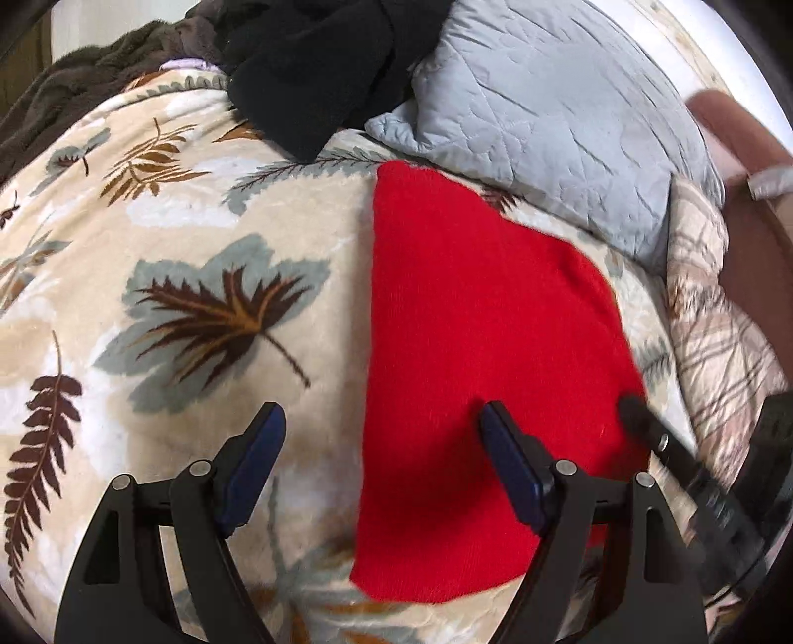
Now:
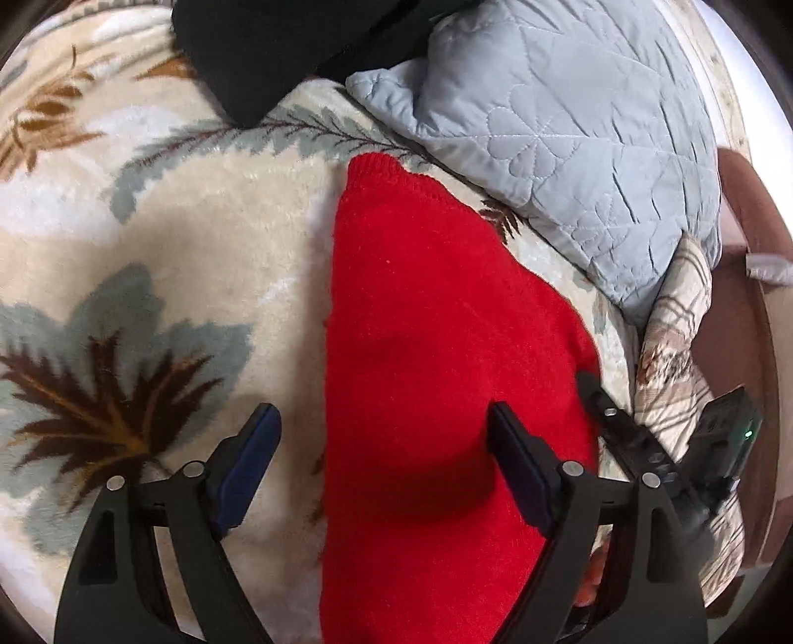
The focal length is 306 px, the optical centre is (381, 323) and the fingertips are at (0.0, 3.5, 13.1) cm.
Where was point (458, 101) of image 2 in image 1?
[438, 120]
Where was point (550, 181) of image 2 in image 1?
[523, 158]
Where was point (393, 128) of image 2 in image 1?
[403, 151]
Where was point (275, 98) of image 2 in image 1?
[320, 143]
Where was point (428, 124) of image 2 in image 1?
[425, 142]
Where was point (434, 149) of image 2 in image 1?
[434, 158]
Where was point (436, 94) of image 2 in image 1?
[424, 120]
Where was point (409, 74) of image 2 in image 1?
[405, 112]
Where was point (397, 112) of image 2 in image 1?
[403, 140]
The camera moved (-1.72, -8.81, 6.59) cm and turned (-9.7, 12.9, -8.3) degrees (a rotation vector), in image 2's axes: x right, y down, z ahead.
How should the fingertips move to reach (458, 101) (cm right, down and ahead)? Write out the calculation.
Same point in image 1: (438, 120)
Lens distortion: too large to triangulate
Depth by eye ≈ 16.1 cm
Right of the camera ≈ 5.1 cm
Down from the camera ≈ -15.0 cm
From the fingertips = (right, down, depth) − fingertips = (5.1, -15.0, 16.1) − (0.0, 3.5, 13.1) = (5.1, -18.5, 3.0) cm
If I closed now, would that point be between the fingertips? no
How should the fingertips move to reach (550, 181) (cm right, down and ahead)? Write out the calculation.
Same point in image 1: (523, 158)
Lens distortion: too large to triangulate
Depth by eye ≈ 20.1 cm
Right of the camera ≈ 13.7 cm
Down from the camera ≈ -11.5 cm
From the fingertips = (right, down, depth) − fingertips = (13.7, -11.5, 20.1) − (0.0, 3.5, 13.1) = (13.7, -15.0, 7.0) cm
If I closed now, would that point be between the fingertips? no
